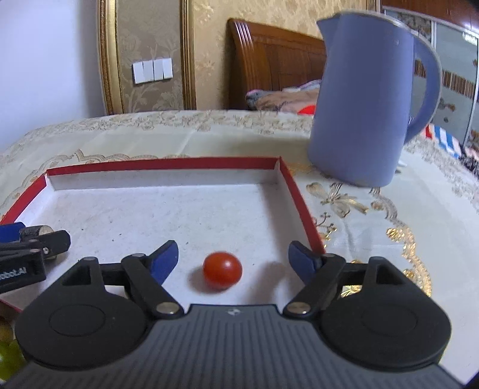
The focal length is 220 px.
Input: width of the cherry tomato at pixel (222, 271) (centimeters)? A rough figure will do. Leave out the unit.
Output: 3
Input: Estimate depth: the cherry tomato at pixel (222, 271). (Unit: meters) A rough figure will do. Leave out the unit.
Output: 0.13
